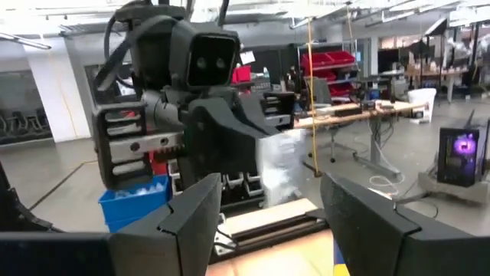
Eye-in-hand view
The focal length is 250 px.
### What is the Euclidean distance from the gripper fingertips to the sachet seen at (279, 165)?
37 mm

